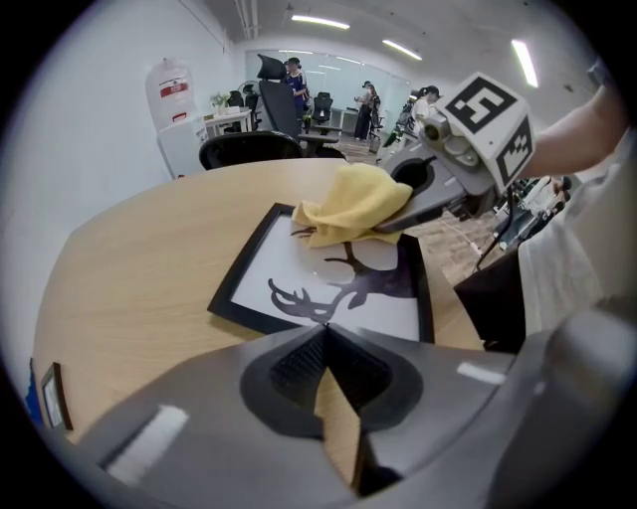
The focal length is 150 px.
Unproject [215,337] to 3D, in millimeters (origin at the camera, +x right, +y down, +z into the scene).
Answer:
(-89, 72, 103)

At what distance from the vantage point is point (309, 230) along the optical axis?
174 mm

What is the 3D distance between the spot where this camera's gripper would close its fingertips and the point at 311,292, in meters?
0.03

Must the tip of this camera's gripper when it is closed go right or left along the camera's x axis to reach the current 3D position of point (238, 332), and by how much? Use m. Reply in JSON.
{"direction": "left", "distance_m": 0.077}

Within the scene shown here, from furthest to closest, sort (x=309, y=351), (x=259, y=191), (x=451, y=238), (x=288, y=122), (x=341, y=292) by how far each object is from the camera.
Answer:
(x=451, y=238)
(x=288, y=122)
(x=259, y=191)
(x=341, y=292)
(x=309, y=351)

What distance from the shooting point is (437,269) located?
168 mm

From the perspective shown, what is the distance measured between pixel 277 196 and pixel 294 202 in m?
0.03

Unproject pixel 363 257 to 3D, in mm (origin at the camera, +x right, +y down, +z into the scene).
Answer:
(48, 5, 159)

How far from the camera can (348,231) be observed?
0.498 ft

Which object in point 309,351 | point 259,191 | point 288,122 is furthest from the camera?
point 288,122

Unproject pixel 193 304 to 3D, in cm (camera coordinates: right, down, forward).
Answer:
(-12.1, 4.9, 11.5)

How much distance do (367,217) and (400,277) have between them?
0.252 feet

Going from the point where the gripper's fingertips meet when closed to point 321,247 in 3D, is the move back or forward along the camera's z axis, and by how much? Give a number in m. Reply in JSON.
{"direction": "forward", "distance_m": 0.052}

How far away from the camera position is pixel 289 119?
845mm

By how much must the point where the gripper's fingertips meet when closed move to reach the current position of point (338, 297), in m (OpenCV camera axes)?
(0.009, -0.014, 0.021)

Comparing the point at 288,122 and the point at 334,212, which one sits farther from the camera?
the point at 288,122

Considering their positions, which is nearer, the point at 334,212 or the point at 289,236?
the point at 334,212

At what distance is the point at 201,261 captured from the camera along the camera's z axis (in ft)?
0.47

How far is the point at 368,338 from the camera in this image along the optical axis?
0.08m

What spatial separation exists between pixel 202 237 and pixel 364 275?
7.88 inches

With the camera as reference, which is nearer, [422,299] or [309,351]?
[309,351]

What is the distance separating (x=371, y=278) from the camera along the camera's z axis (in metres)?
0.14

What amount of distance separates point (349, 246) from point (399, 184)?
0.271ft

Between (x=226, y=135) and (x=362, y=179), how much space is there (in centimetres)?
53.4

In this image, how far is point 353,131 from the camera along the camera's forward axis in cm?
322.8

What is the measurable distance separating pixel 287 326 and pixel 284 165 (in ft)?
1.03

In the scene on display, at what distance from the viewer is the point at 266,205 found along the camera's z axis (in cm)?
20.6
